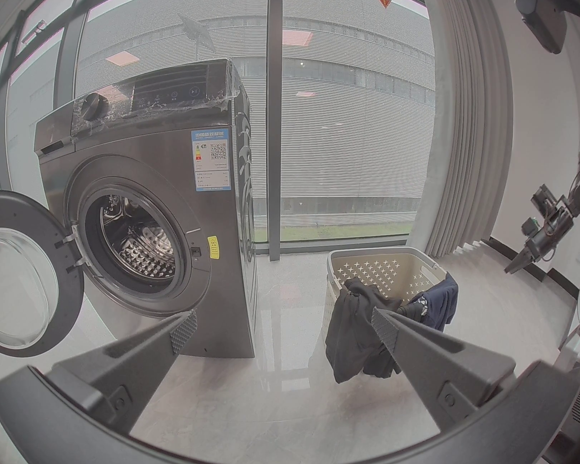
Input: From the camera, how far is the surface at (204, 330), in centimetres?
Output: 48.5 centimetres
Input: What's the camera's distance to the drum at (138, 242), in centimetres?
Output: 60.7 centimetres
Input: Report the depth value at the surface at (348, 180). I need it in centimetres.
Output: 116.2 centimetres
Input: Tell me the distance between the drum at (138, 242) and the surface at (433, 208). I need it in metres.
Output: 1.606 metres
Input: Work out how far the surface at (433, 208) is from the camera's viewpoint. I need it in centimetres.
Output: 102.8 centimetres
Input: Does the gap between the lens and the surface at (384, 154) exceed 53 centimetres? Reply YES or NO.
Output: YES
